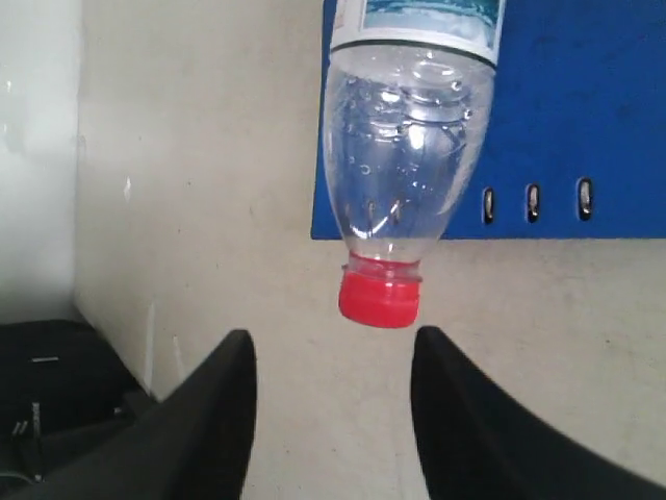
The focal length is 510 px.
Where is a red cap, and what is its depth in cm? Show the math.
Position in the image: (380, 302)
Endpoints: (374, 326), (382, 277)
Span in pixels = sqrt((382 - 374)**2 + (326 - 277)**2) = 50 px
Actual span ~ 1.8 cm
Depth = focal length * actual span / span in pixels = 510 * 1.8 / 50 = 18.4 cm
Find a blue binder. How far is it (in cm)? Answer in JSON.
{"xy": [579, 108], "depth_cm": 18.7}
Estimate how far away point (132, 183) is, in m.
0.644
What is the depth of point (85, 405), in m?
0.574
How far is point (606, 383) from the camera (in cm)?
18.9
